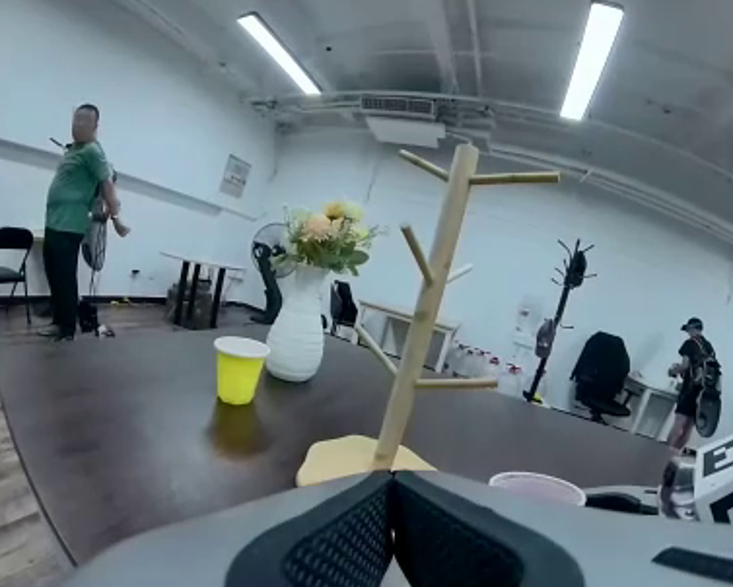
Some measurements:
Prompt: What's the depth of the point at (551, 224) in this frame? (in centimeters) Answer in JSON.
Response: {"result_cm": 301}

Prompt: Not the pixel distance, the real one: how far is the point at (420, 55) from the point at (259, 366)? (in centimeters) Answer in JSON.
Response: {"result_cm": 355}

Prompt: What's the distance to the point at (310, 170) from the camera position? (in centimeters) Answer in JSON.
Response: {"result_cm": 425}

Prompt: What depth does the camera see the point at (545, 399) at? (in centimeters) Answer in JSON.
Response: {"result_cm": 282}

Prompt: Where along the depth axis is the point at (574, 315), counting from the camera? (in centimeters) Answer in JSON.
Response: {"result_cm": 282}

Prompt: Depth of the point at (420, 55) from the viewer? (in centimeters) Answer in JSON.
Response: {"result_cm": 266}

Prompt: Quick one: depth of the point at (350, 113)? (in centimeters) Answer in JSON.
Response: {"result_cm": 378}

